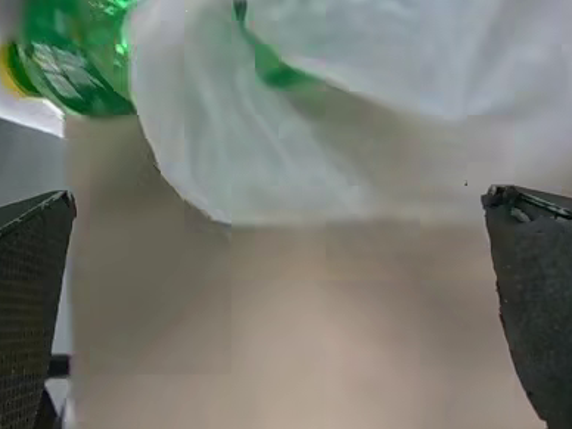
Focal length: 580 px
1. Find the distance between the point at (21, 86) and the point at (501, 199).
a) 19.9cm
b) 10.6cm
a
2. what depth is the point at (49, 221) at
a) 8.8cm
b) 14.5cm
a
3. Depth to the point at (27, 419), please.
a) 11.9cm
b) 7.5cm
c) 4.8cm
b
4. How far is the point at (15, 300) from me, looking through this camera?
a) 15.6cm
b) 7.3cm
b
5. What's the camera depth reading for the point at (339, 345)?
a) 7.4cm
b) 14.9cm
b
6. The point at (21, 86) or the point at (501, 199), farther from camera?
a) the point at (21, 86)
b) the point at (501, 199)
a
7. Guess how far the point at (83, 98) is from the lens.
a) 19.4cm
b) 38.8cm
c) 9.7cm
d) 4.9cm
a
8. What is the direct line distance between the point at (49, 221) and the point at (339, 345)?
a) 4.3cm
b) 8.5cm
b
